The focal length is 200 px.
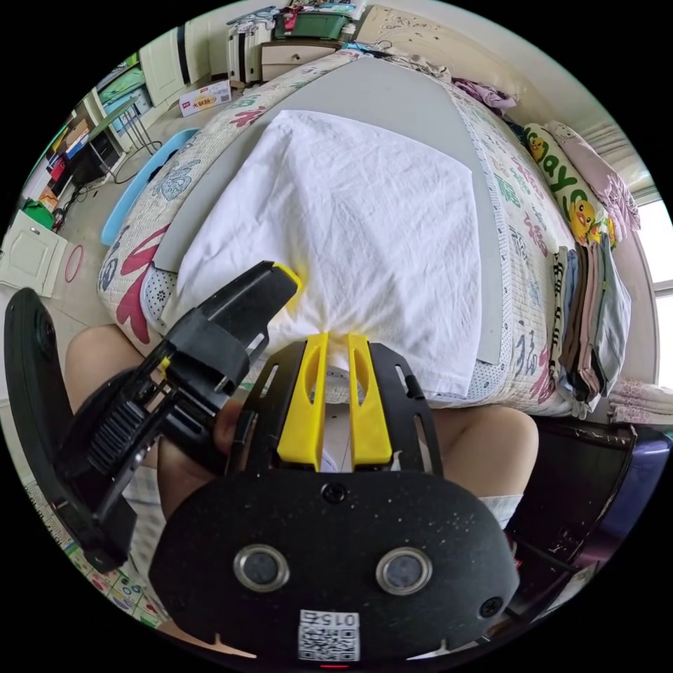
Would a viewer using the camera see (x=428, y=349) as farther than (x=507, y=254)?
No

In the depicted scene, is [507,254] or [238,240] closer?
[238,240]

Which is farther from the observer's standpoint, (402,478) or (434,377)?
(434,377)

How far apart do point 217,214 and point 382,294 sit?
0.690 feet

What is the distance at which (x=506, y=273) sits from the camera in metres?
0.310

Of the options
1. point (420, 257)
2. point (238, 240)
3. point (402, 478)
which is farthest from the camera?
point (420, 257)

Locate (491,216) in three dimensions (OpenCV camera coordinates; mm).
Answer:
(338, -283, 306)

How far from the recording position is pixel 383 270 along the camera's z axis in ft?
0.685

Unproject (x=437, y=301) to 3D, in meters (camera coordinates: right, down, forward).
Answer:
(0.124, -0.053, 0.228)

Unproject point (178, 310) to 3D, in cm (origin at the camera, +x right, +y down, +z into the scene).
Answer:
(-17.2, -3.6, 16.9)

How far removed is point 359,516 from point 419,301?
0.223 m

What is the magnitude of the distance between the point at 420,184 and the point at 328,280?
226 mm

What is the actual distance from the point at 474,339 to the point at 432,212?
0.194 metres

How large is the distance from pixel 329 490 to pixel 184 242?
0.284 m

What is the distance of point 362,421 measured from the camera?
2.78 inches

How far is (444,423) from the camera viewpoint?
452 millimetres

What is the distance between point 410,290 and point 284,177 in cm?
20.9

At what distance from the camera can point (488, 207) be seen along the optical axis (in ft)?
1.008

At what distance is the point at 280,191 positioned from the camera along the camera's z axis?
0.614ft

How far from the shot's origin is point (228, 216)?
17.6 centimetres

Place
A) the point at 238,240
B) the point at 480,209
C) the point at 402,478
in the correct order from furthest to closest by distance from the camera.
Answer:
the point at 480,209, the point at 238,240, the point at 402,478

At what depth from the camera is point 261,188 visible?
0.184m

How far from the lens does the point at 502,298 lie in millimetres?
291
